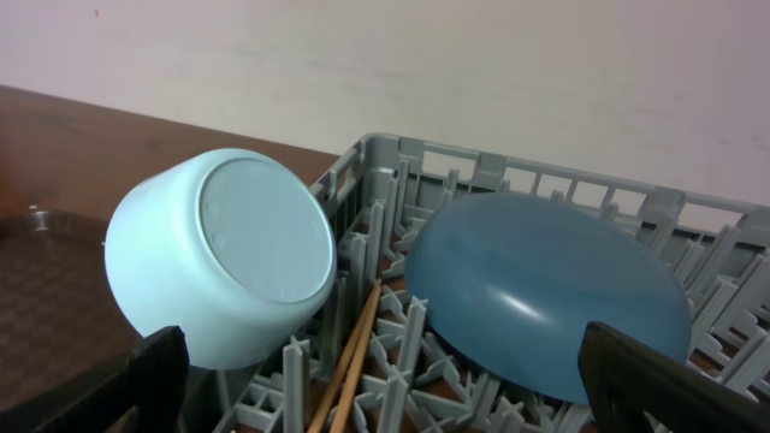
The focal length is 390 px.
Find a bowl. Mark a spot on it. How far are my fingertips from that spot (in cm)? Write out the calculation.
Where the fingertips would meet: at (380, 357), depth ≈ 9.5 cm
Bowl: at (223, 260), depth ≈ 16.8 cm
Forward = object depth - fingertip depth = 16.8 - 9.5 = 7.3 cm
Right of the fingertips ≈ -6.8 cm
Down from the fingertips ≈ -1.5 cm
Straight-line distance = √(forward² + right² + down²) = √(7.3² + (-6.8)² + (-1.5)²) = 10.1 cm
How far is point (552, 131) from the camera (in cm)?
54.6
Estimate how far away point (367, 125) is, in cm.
61.8
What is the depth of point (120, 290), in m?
0.168
